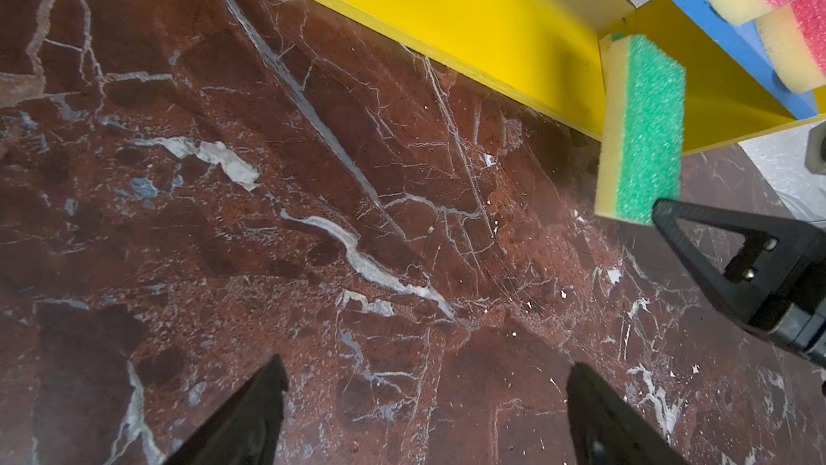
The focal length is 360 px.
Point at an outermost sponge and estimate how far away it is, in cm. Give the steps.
Pixel: (645, 78)
Endpoints: (636, 222), (644, 36)
Span in the image = sqrt((644 - 636)^2 + (222 - 36)^2) = 186 px
Physical span ≈ 12.4 cm
Depth = focal length * physical span / span in the image = 360 * 12.4 / 186 = 24.0 cm
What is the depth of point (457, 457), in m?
0.220
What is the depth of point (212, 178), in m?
0.182
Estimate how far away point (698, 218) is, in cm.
24.2
